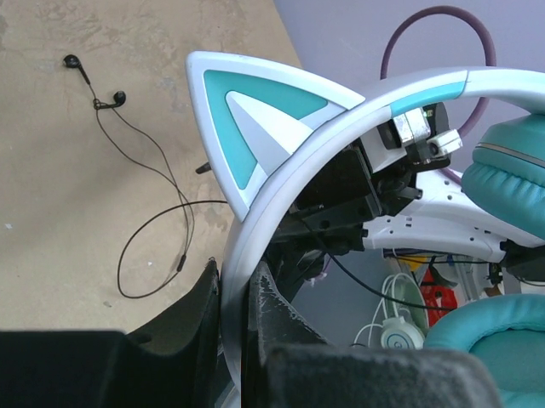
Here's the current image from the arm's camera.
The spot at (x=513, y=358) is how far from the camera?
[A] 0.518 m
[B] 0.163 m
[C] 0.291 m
[B]
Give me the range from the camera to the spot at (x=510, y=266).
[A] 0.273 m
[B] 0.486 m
[B]
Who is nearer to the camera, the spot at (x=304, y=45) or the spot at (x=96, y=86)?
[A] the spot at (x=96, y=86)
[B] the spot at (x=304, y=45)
[A]
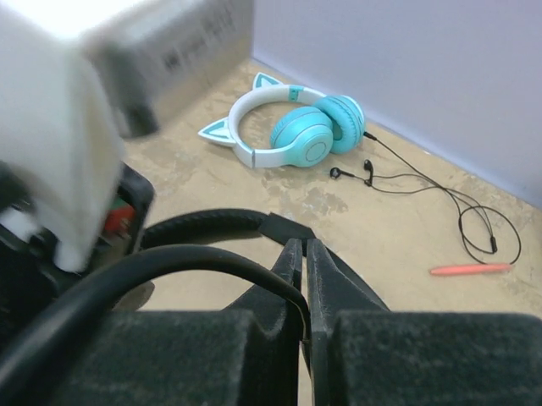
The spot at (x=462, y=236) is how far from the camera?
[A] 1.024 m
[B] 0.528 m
[B]
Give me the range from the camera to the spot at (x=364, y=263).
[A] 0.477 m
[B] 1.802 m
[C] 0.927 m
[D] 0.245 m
[A]
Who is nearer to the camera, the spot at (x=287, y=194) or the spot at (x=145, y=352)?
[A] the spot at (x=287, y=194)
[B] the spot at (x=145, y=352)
[B]
